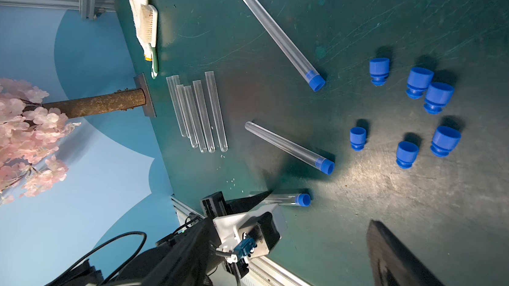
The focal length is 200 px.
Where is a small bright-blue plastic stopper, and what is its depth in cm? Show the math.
Pixel: (380, 63)
Opposite edges: (379, 58), (379, 85)
Size in pixels = 85 - 58 = 27 px
Physical size ≈ 2.2 cm
Distance from the camera = focal length * physical size / size in pixels = 200 * 2.2 / 27 = 16.3 cm
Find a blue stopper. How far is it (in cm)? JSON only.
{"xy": [441, 91], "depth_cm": 14.6}
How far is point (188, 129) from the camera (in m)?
0.512
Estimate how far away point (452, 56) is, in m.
0.149
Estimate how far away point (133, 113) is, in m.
0.754
